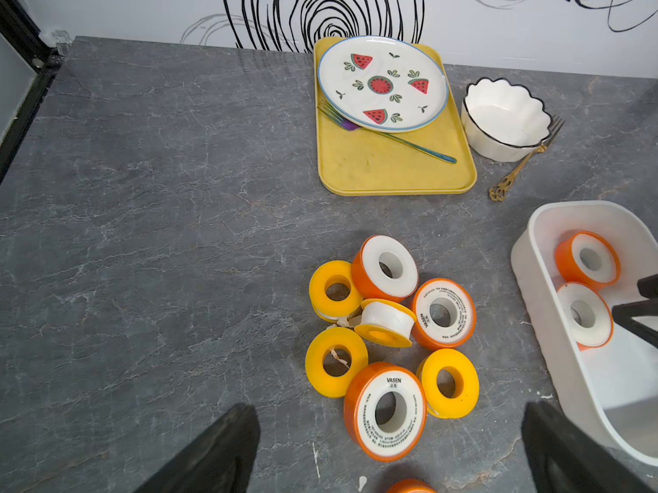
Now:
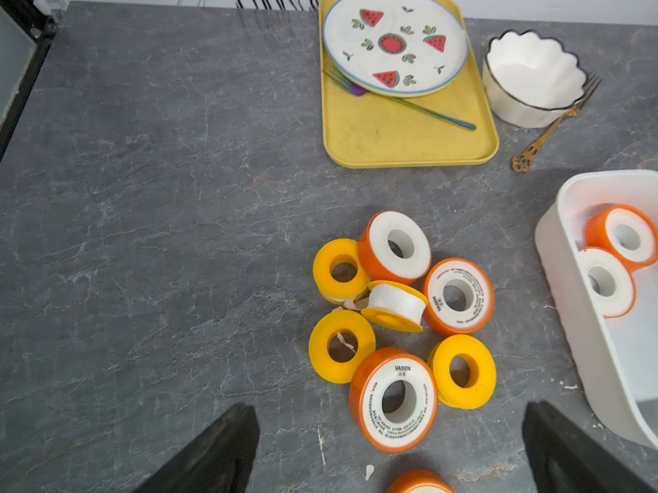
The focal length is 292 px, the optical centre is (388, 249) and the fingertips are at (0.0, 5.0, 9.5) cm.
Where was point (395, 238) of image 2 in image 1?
[385, 260]
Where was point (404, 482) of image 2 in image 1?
[396, 490]
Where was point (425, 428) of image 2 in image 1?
[415, 437]
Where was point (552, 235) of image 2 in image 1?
[525, 257]
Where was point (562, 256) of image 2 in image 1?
[534, 277]
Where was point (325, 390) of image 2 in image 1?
[319, 405]
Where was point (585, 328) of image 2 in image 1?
[557, 342]
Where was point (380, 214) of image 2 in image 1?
[371, 238]
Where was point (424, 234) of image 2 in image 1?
[412, 257]
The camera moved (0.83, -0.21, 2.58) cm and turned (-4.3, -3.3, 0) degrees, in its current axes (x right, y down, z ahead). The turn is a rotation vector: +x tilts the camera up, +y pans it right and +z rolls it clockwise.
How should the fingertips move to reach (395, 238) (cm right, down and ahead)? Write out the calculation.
Match in image 1: (385, 260)
Lens distortion: small
With the camera's turn undone = (385, 260) rotated by (4.3, 3.3, 0) degrees = (402, 238)
Parallax in x = 402 - 395 = 7 px, too small to triangulate
Depth ≈ 29.5 cm
Right of the camera ≈ 0.6 cm
Down from the camera ≈ -1.0 cm
From the fingertips = (right, down, depth) - fingertips = (0.6, -1.0, 29.5) - (0.0, 5.0, 9.5) = (0.6, -6.0, 20.0) cm
Is that point where the fingertips would close? no
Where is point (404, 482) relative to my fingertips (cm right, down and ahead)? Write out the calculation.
Match in image 1: (396, 490)
Lens distortion: small
With the camera's turn undone = (396, 490) rotated by (4.3, 3.3, 0) degrees = (412, 456)
Parallax in y = 456 - 482 = -26 px
Pixels from centre = 456 - 249 = 207 px
Depth = (focal length · move down - pixels from centre · move ahead) / parallax = (292 · (-0.21) - 207 · 2.58) / (-26) = (-61.32 - 534.06) / (-26) = -595.38 / (-26) = 22.9 cm
Right of the camera ≈ 1.2 cm
Down from the camera ≈ 17.2 cm
From the fingertips = (right, down, depth) - fingertips = (1.2, 17.2, 22.9) - (0.0, 5.0, 9.5) = (1.2, 12.2, 13.4) cm
Is that point where the fingertips would close? no
